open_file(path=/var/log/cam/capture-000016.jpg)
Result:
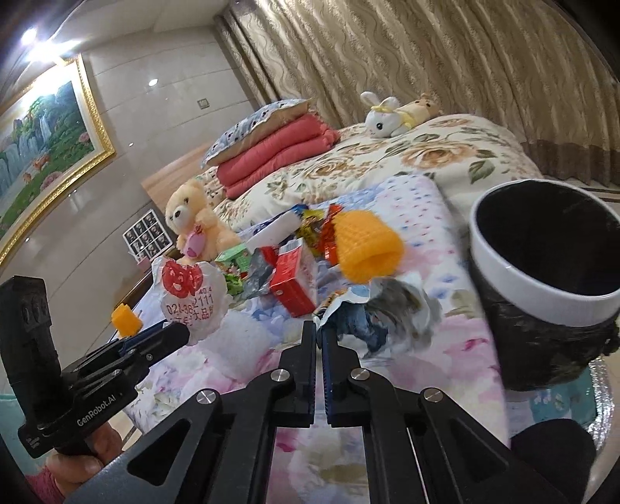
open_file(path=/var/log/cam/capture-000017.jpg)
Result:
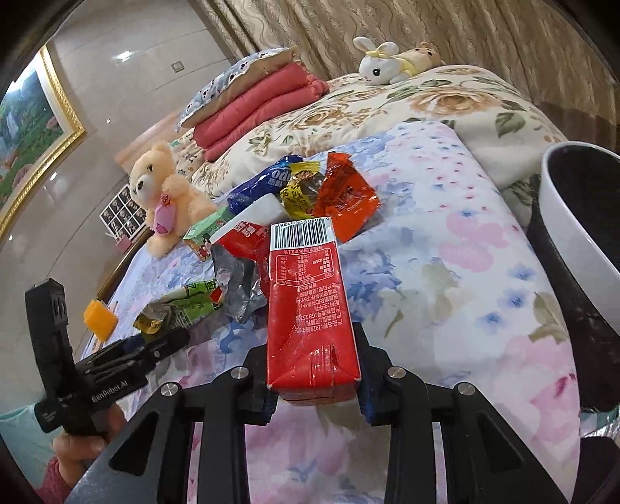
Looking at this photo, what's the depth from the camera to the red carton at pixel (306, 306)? 0.092 m
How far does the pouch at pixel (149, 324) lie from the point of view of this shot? 0.186 m
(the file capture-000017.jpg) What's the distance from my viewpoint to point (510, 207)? 0.288 m
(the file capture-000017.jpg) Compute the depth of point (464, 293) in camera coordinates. 0.122 m
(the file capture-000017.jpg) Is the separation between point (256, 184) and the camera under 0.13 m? No
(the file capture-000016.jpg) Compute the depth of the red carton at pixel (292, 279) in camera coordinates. 0.229 m
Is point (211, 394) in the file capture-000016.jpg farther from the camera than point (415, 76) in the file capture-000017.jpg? No
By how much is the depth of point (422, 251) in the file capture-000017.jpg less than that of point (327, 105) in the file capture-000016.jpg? 1.274 m
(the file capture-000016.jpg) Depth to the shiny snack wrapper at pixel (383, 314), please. 0.123 m
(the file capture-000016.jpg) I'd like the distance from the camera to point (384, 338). 0.124 m
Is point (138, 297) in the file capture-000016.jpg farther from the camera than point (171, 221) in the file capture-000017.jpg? Yes
